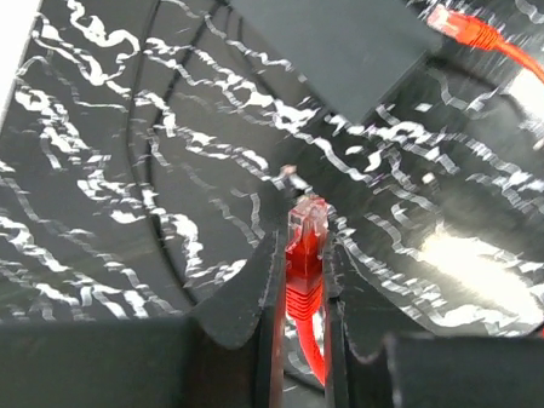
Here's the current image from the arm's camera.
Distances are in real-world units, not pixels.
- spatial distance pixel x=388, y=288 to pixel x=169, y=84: 288 mm
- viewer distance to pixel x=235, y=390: 67 mm
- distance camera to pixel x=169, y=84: 472 mm
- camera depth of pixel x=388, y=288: 419 mm
